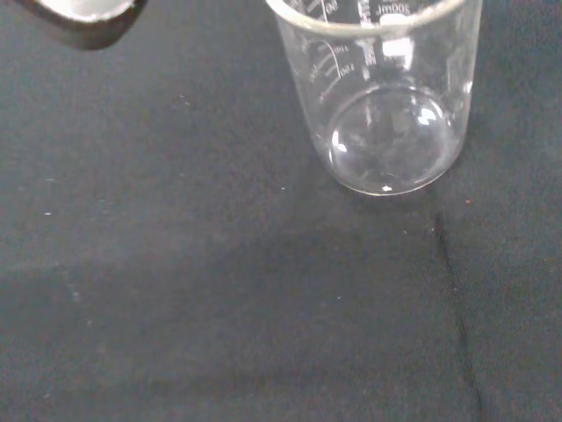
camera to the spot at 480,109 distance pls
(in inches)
Roughly 9.0 inches.
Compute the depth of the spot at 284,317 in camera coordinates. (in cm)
The depth is 20.4 centimeters.
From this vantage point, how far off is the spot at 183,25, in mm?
That's 292 millimeters.
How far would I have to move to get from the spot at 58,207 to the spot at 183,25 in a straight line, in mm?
~118 millimeters
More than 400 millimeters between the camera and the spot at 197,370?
No.
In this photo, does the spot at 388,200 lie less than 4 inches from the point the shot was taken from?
No.
